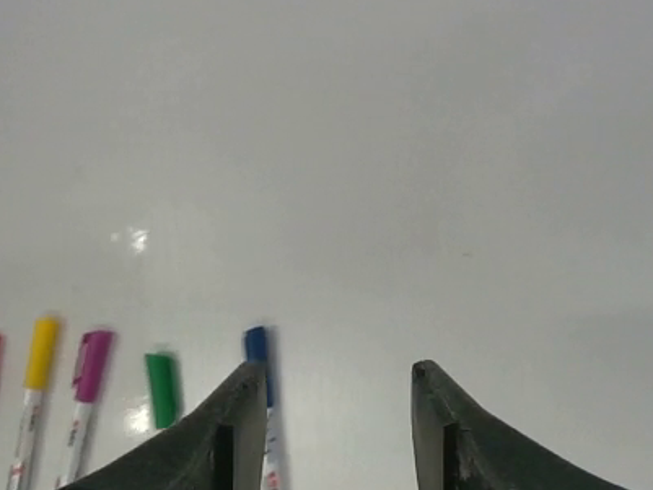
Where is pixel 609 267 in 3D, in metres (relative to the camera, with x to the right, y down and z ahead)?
(0.128, 0.010, 0.286)

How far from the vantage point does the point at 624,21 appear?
30.3 centimetres

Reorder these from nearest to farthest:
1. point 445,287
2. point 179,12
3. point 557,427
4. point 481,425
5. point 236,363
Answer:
1. point 481,425
2. point 557,427
3. point 445,287
4. point 236,363
5. point 179,12

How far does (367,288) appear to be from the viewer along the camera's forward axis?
321 millimetres

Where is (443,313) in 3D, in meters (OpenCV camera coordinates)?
(0.057, 0.033, 0.307)

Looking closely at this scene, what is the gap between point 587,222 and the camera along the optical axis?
29.3 cm

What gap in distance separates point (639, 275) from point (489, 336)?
0.071 meters

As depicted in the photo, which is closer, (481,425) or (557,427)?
(481,425)

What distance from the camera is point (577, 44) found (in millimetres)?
308

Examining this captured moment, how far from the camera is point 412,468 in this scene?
299 millimetres

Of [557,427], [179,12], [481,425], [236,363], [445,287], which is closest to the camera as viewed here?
[481,425]

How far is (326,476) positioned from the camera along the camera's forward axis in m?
0.311

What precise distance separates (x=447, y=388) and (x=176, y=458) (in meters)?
0.054

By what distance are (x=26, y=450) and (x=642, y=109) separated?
0.373 metres

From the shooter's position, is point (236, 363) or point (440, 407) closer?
point (440, 407)

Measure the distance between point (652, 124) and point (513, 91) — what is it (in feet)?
0.212

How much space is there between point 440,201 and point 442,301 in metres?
0.050

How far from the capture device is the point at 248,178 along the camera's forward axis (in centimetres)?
35.3

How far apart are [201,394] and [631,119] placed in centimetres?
25.3

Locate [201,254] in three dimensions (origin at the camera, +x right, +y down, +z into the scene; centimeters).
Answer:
(-6.9, 0.6, 35.5)

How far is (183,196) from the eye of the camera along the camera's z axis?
36.5cm

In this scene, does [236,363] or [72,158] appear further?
[72,158]

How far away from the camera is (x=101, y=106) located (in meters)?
0.394
